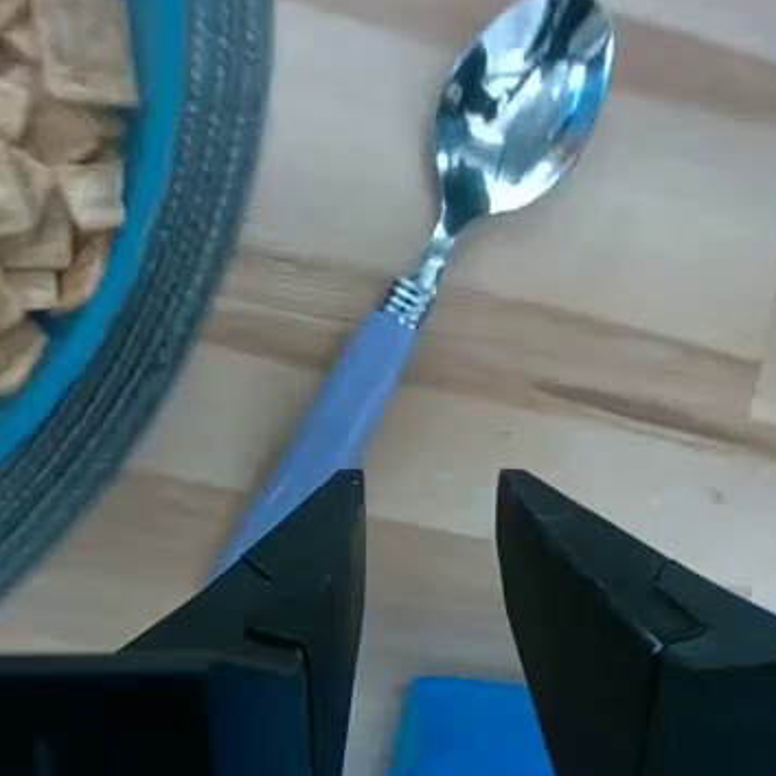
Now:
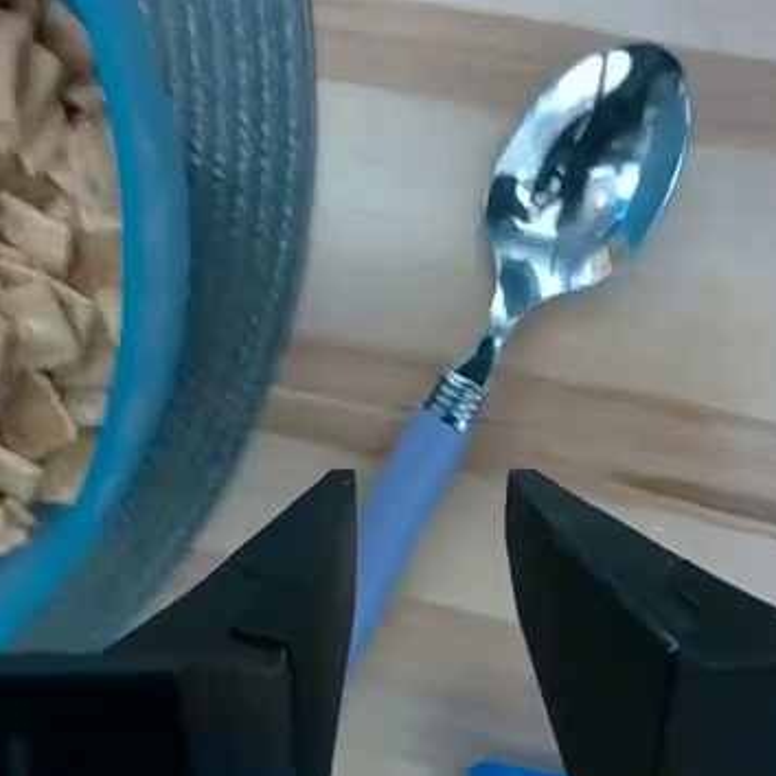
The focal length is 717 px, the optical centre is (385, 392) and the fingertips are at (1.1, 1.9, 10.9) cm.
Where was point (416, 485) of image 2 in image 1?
[360, 399]
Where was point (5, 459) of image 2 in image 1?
out of view
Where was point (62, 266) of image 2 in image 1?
[17, 133]
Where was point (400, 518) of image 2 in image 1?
[344, 433]
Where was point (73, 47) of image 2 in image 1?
out of view
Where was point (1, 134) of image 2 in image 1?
out of view
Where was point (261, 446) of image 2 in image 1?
[201, 356]
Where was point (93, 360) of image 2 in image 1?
[43, 240]
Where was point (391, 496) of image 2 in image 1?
[334, 410]
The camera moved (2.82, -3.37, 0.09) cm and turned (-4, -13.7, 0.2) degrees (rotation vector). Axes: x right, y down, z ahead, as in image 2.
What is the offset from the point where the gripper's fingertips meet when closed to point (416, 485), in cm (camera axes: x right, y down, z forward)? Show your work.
Match in image 1: (360, 399)
Lens distortion: small
Without the rotation = (360, 399) rotated by (4, 13.7, -0.2) degrees = (534, 348)
Parallax in y = 348 - 485 = -137 px
Pixels from centre = 348 - 392 = -44 px
Depth = (focal length · move down - pixels from centre · move ahead) / parallax = (717 · (-3.37) - (-44) · 0.09) / (-137) = (-2416.29 - (-3.96)) / (-137) = -2412.33 / (-137) = 17.6 cm
Right of the camera = (x - centre x) · depth / focal length = (416 - 385) · 17.6 / 717 = 0.8 cm
Down from the camera = (y - centre y) · depth / focal length = (485 - 392) · 17.6 / 717 = 2.3 cm
From the fingertips = (right, down, depth) - fingertips = (0.8, 2.3, 17.6) - (1.1, 1.9, 10.9) = (-0.3, 0.4, 6.7) cm
Would the fingertips close on that exact spot? no
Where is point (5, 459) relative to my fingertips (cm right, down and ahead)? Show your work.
Match in image 1: out of view, so can't triangulate
Depth by eye ≈ 14.5 cm
Right of the camera = (x - centre x) · depth / focal length = (5 - 385) · 14.5 / 717 = -7.7 cm
Down from the camera = (y - centre y) · depth / focal length = (459 - 392) · 14.5 / 717 = 1.4 cm
From the fingertips = (right, down, depth) - fingertips = (-7.7, 1.4, 14.5) - (1.1, 1.9, 10.9) = (-8.8, -0.5, 3.6) cm
Would the fingertips close on that exact spot? no
